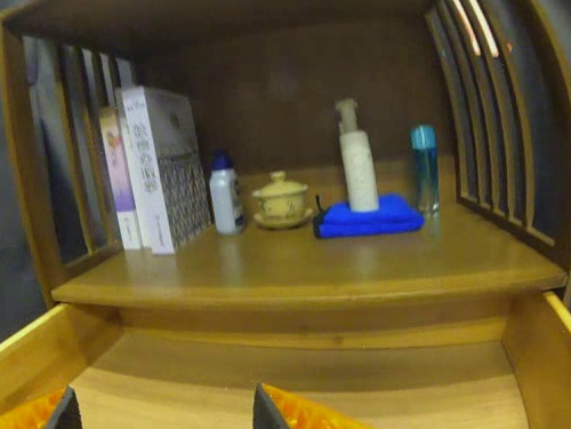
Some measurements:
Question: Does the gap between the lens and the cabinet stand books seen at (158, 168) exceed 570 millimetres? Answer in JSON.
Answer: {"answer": false}

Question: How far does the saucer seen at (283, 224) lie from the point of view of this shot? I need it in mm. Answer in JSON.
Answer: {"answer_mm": 522}

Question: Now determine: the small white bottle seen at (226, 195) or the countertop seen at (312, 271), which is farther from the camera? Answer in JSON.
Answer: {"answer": "small white bottle"}

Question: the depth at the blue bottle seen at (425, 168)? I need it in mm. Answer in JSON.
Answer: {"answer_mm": 511}

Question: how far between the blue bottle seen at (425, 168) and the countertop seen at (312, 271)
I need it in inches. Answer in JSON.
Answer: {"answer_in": 10.7}

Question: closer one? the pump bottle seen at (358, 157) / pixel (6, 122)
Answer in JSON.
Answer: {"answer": "pixel (6, 122)"}

